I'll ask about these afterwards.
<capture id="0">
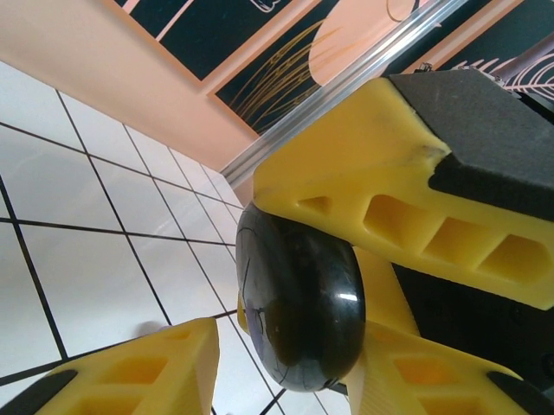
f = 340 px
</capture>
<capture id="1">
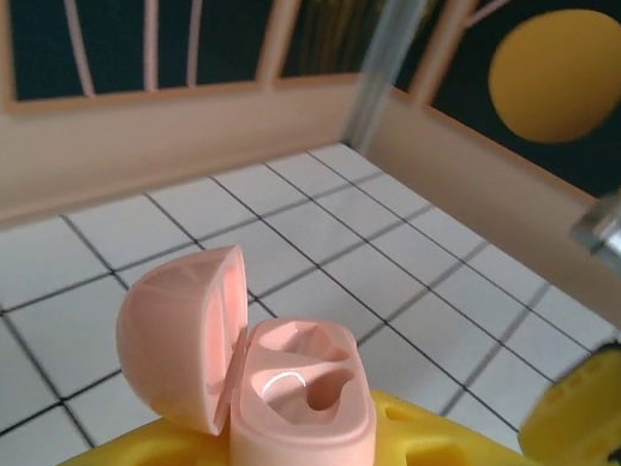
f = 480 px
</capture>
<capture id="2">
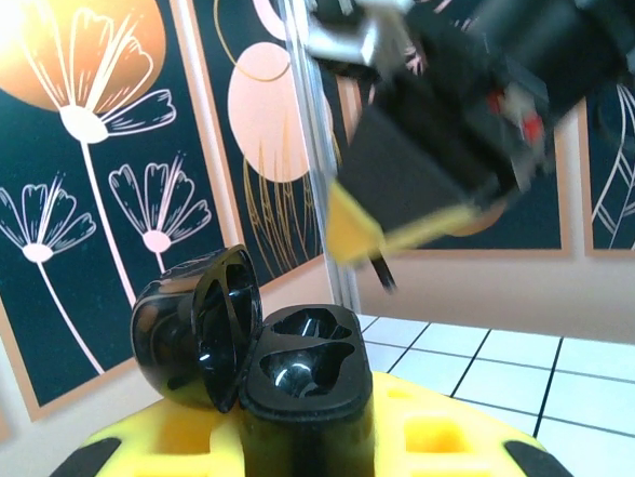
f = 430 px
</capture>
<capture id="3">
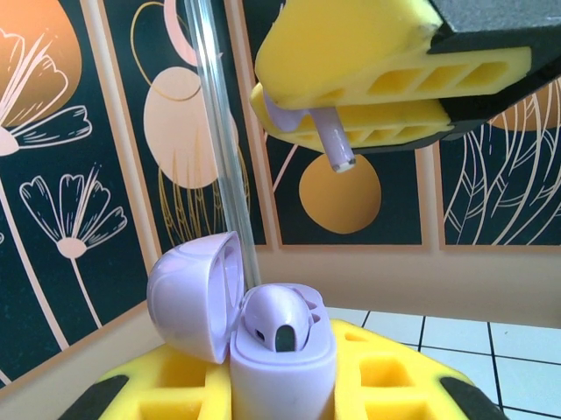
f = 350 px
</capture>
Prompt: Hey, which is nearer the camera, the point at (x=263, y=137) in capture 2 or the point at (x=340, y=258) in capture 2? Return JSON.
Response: {"value": "point at (x=340, y=258) in capture 2"}

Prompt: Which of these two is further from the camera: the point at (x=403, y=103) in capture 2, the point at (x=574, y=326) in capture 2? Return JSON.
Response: {"value": "point at (x=574, y=326) in capture 2"}

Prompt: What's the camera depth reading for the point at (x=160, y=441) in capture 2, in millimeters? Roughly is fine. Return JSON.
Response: {"value_mm": 64}

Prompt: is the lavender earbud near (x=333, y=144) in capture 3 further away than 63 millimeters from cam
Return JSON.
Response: {"value": true}

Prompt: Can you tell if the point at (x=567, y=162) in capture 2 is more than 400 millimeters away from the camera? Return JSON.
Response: {"value": true}

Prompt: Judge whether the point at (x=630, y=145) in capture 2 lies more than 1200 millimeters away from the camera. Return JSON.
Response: {"value": false}

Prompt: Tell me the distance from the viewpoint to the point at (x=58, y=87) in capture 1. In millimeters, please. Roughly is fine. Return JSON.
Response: {"value_mm": 444}

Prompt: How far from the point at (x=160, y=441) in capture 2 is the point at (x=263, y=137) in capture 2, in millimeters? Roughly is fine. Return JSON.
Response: {"value_mm": 725}

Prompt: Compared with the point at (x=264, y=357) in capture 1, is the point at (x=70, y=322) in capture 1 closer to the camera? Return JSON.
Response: {"value": false}

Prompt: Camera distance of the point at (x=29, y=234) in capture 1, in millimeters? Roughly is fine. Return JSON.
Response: {"value_mm": 451}

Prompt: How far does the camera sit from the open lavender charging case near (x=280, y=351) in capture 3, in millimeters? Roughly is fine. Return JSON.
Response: {"value_mm": 62}

